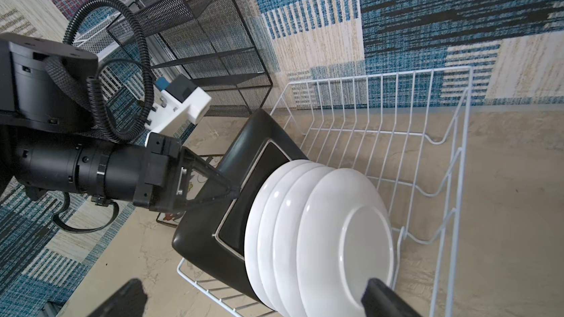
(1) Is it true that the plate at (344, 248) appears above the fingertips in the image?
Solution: Yes.
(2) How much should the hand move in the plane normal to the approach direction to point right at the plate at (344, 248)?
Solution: Shift 9.9 cm right and 9.7 cm down.
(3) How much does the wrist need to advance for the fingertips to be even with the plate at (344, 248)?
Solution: Roughly 11.8 cm ahead of the tips.
